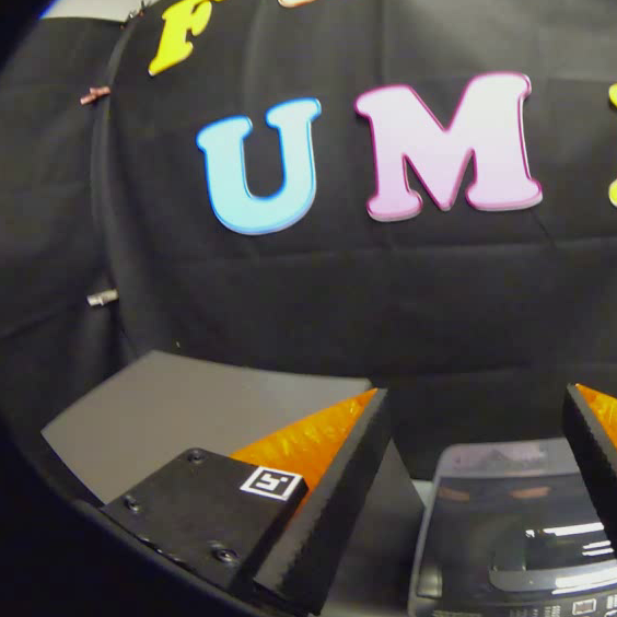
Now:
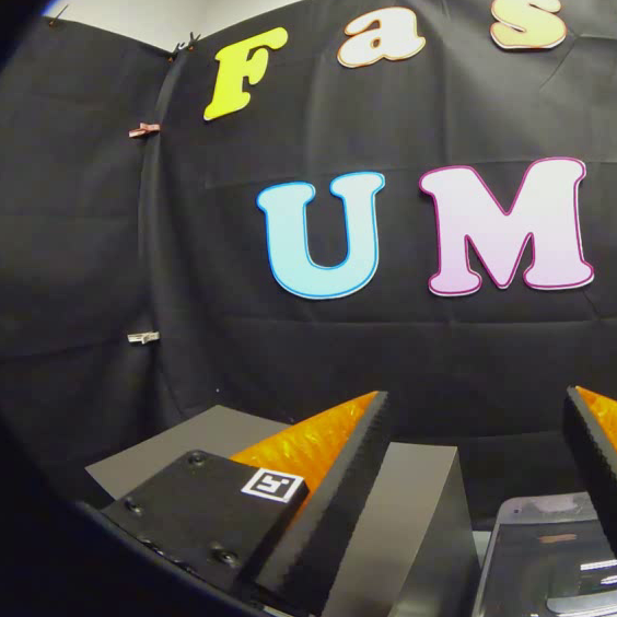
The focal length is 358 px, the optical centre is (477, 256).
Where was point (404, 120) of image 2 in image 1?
[340, 47]
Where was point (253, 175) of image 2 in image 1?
[193, 119]
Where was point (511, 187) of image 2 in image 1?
[450, 104]
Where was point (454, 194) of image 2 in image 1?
[390, 113]
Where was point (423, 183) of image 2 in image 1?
[359, 105]
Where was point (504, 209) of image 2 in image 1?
[443, 126]
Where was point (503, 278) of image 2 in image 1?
[445, 198]
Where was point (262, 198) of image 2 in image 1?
[201, 138]
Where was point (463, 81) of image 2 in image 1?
[403, 8]
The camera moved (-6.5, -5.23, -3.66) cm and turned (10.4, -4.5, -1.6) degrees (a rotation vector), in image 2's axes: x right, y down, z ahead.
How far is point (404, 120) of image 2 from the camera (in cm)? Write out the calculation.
In image 1: (340, 47)
Lens distortion: too large to triangulate
Estimated depth ≈ 74.8 cm
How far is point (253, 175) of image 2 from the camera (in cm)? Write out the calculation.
In image 1: (193, 119)
Lens distortion: too large to triangulate
Estimated depth ≈ 76.2 cm
